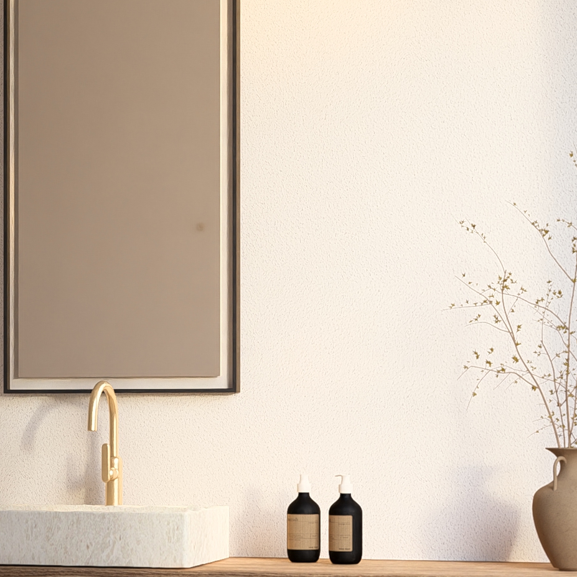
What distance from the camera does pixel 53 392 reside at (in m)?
3.29

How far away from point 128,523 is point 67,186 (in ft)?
2.99

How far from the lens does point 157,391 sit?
3.26 m

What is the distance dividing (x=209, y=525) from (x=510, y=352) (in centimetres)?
77

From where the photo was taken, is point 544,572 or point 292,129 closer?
point 544,572

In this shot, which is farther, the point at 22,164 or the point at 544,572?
the point at 22,164

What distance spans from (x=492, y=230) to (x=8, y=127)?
3.84ft

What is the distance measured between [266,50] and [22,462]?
1130 millimetres

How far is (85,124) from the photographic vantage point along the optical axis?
3318 mm

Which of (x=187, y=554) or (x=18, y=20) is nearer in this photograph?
(x=187, y=554)

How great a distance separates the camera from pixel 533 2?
3199 mm

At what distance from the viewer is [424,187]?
320 cm

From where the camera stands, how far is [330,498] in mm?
3144

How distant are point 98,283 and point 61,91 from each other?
47cm

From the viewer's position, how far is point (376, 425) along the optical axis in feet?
10.4

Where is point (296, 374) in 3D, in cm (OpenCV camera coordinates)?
(2, 20, 321)

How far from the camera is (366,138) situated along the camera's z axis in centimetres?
323

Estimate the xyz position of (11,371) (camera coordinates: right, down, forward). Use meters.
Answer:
(-0.66, 0.20, 3.31)

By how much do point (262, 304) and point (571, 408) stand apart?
72 cm

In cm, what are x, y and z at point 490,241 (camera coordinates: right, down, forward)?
(45, -10, 316)

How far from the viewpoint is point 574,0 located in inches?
125
